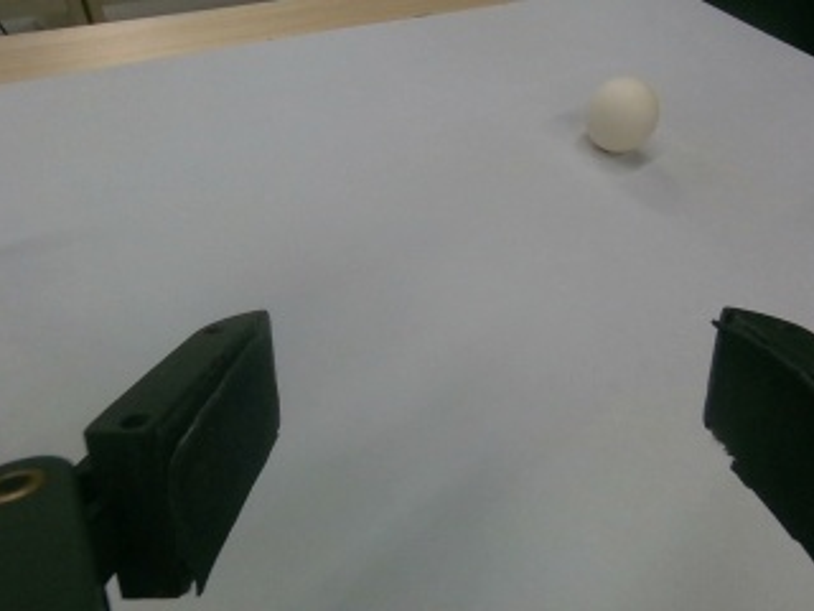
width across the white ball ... 36 mm
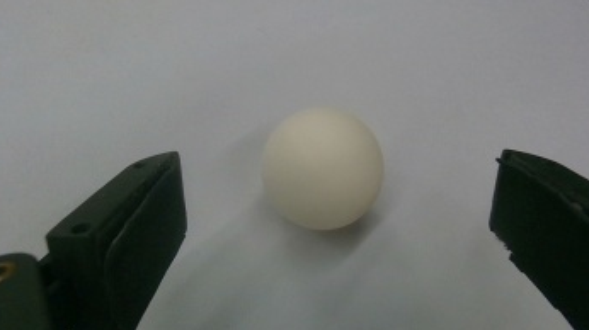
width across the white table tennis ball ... 37 mm
